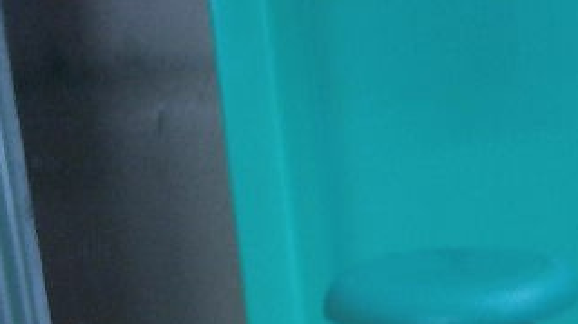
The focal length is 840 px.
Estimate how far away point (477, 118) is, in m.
0.241
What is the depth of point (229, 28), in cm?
20.6
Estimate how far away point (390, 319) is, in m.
0.132
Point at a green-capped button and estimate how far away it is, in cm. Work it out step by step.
Pixel: (432, 294)
Edge pixels: (328, 295), (577, 295)
Span in pixels = 577 - 328 = 249 px
Physical span ~ 4.3 cm
Distance from the camera = focal length * physical span / span in pixels = 840 * 4.3 / 249 = 14.5 cm
